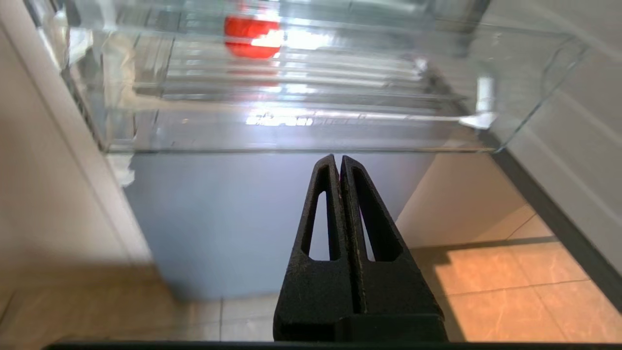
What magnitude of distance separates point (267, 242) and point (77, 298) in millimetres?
686

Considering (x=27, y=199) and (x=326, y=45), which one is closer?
(x=326, y=45)

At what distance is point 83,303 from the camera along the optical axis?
97.1 centimetres

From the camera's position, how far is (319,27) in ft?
1.368

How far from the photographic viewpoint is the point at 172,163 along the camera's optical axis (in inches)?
21.35

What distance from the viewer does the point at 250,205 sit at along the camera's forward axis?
0.668 metres

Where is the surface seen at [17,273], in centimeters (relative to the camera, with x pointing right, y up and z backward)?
(-82.0, -27.5, -86.9)

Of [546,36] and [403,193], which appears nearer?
[546,36]

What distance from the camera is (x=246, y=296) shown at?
1038 millimetres

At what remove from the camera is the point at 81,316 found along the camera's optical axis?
0.949m

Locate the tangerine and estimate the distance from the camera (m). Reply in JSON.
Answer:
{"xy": [250, 33], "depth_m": 0.404}

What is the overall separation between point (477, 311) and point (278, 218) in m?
0.889

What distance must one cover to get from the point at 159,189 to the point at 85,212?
28.2cm

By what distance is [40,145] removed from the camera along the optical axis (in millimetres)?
570

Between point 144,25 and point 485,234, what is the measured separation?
1.222 metres

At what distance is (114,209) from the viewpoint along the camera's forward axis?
732 millimetres

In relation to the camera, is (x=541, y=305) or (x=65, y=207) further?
(x=541, y=305)

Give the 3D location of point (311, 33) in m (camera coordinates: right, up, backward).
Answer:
(-0.001, 0.190, -0.421)
